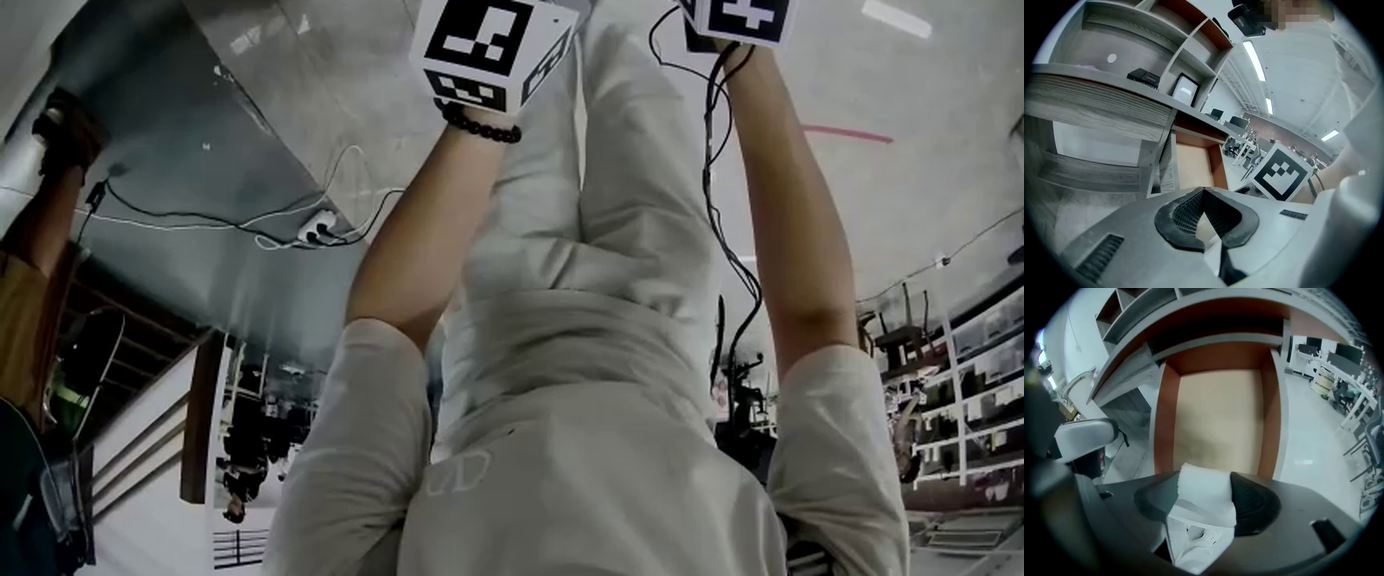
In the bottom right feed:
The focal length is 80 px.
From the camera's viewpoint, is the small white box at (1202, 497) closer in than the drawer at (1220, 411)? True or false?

true

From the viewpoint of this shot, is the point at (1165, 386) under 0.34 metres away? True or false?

true

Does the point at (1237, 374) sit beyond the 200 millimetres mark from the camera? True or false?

false

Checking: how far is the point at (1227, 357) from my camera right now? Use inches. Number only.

4.5

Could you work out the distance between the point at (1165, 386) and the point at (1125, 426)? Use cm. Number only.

71.5

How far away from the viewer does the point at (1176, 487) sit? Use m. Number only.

0.083

